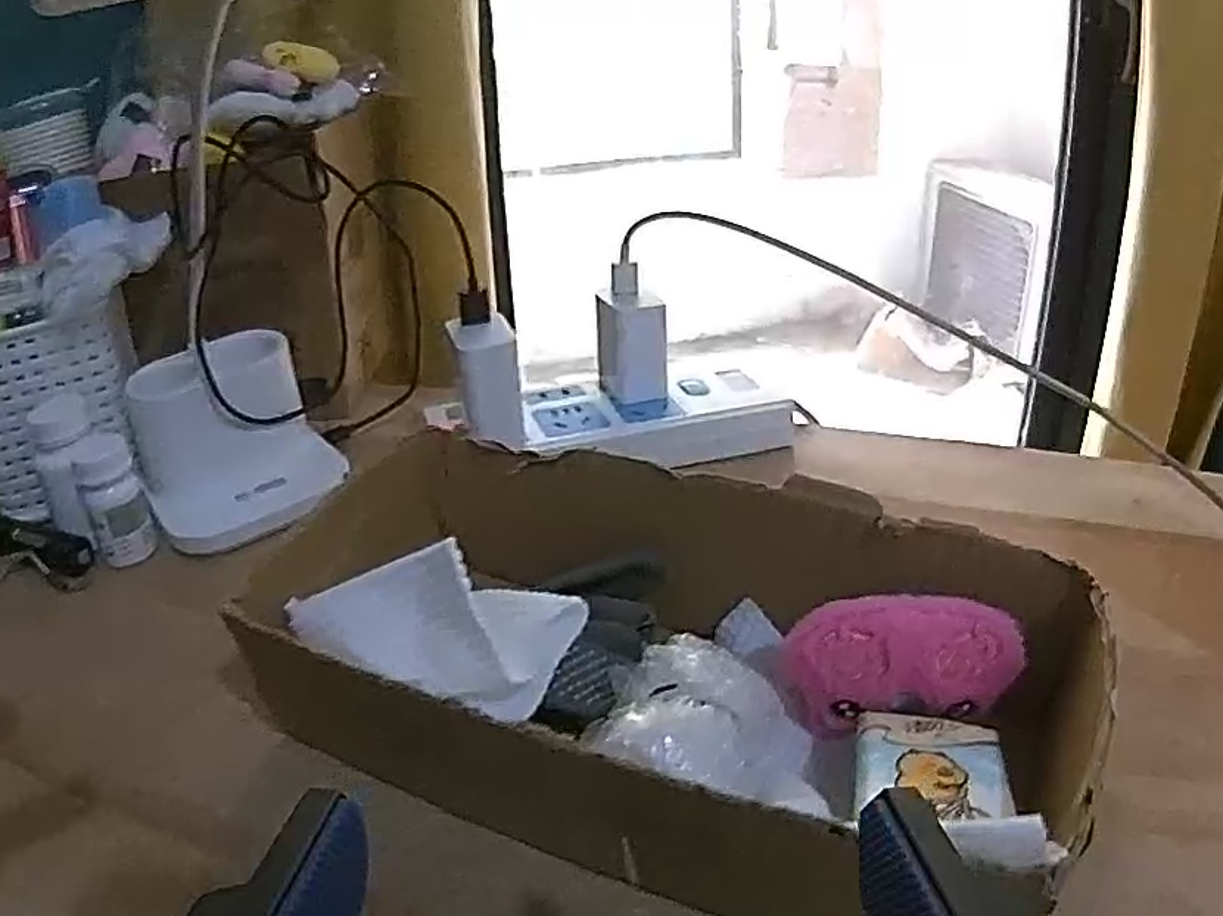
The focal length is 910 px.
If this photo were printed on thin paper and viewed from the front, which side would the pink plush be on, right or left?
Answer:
Right
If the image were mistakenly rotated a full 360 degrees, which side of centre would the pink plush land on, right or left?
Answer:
Right
